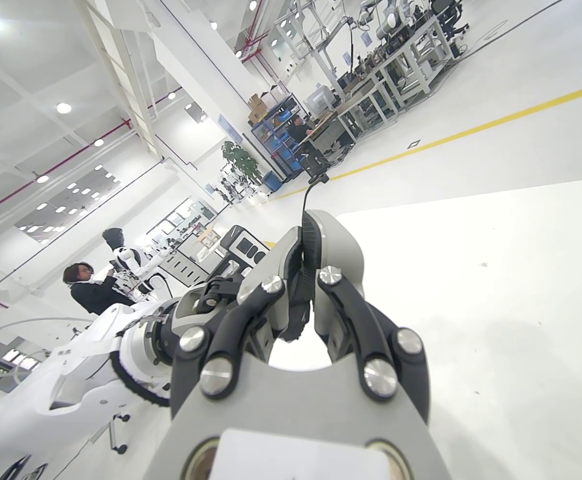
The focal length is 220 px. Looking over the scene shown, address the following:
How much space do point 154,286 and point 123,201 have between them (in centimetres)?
453.7

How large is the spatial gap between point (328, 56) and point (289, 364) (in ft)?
17.064

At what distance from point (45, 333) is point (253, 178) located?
4987mm

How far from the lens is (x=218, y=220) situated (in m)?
6.161

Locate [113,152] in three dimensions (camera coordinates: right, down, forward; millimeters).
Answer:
(-4879, -2450, 6066)

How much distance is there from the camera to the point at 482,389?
0.250 metres

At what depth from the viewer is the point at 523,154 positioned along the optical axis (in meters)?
1.237

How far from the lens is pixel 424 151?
2053mm

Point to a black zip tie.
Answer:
(307,193)

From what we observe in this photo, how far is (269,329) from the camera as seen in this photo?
3.53 inches

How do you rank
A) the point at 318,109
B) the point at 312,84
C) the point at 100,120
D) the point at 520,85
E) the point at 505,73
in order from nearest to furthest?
1. the point at 520,85
2. the point at 505,73
3. the point at 318,109
4. the point at 312,84
5. the point at 100,120

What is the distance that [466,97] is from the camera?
2.169 meters

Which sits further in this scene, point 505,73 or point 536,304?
point 505,73

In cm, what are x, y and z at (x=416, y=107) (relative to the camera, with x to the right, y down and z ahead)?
(186.5, -197.3, 296.4)

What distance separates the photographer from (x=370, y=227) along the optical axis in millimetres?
614

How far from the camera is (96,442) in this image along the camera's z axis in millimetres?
2541

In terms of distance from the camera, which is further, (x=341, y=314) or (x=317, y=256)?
(x=317, y=256)

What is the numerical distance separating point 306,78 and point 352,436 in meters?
6.168
